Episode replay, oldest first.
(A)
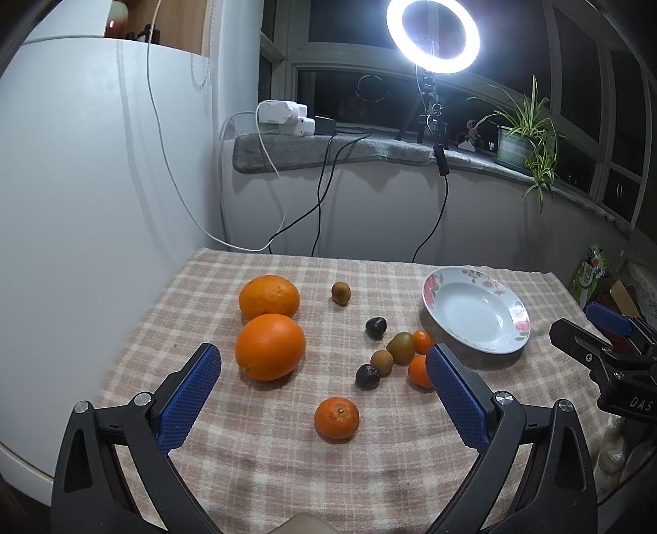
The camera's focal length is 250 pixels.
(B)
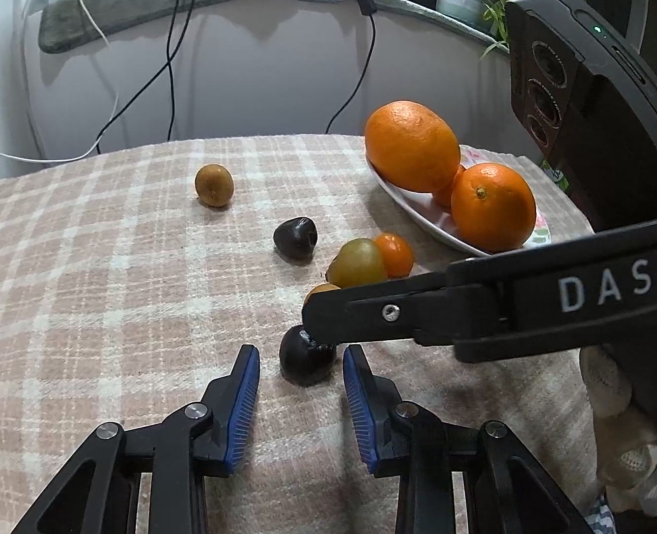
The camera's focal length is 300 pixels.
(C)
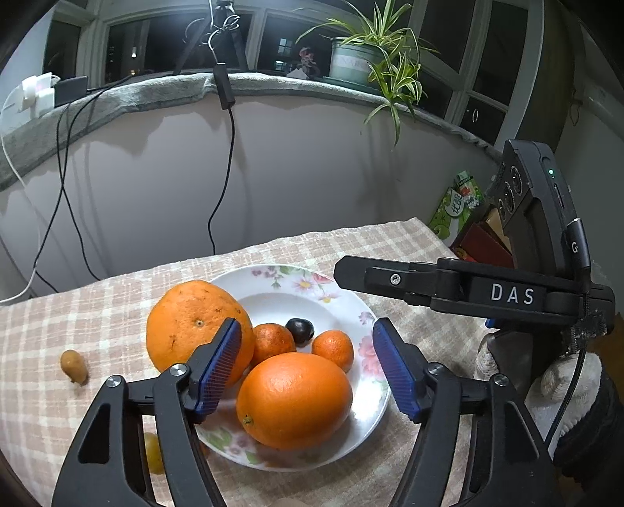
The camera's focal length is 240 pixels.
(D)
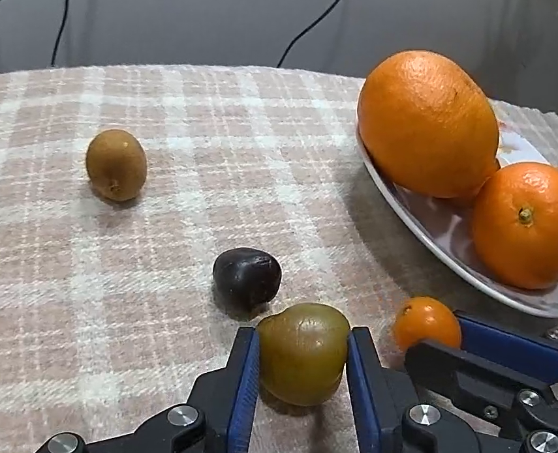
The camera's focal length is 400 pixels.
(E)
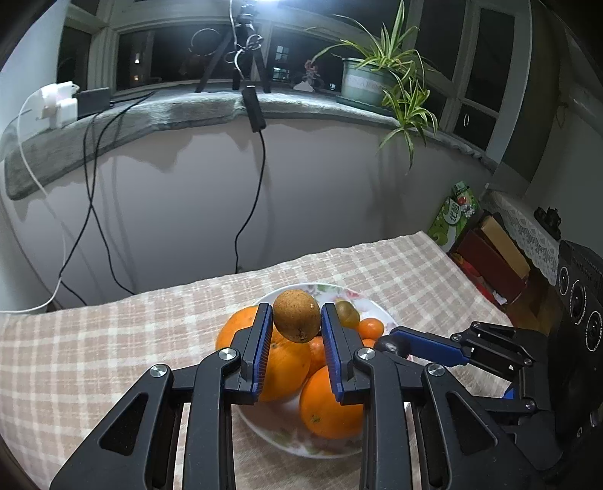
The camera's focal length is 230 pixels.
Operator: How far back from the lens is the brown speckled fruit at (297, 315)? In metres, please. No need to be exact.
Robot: 0.11 metres.
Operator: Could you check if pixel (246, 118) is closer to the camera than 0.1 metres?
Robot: No.
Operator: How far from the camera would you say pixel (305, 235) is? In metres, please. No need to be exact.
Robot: 0.52 metres.
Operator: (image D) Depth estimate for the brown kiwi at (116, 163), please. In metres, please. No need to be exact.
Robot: 0.15 metres.
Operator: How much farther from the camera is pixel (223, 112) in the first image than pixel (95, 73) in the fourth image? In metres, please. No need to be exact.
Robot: 0.24 metres.
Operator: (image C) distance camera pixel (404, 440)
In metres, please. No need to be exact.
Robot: 0.15 metres.
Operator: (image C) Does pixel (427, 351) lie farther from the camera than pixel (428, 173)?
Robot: No.
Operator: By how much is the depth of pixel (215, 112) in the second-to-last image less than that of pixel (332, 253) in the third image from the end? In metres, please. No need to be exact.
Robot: 0.09 metres.
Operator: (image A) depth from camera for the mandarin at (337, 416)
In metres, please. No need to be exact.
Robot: 0.18 metres.
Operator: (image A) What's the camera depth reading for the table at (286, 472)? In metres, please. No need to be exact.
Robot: 0.16 metres.
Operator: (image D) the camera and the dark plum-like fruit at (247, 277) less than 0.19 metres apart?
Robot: Yes.
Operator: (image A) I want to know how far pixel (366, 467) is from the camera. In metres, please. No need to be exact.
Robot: 0.17 metres.
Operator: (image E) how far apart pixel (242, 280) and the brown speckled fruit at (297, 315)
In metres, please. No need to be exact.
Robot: 0.18 metres.
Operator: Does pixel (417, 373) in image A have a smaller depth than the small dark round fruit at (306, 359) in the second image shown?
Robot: No.
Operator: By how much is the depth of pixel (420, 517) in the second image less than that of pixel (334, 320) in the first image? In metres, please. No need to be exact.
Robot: 0.28 metres.
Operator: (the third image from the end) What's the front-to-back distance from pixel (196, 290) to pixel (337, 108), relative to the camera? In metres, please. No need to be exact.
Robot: 0.22 metres.
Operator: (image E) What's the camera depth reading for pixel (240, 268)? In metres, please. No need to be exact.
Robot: 0.50 metres.
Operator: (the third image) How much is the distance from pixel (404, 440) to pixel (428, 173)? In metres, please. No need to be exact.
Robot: 0.65 metres.
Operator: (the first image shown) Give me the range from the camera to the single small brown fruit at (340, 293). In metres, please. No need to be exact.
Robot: 0.34 metres.
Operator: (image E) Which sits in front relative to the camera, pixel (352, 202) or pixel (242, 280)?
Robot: Pixel (242, 280).
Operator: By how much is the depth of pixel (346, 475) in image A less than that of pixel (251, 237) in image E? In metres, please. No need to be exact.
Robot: 0.30 metres.
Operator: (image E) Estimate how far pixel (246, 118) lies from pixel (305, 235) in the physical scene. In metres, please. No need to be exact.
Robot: 0.29 metres.
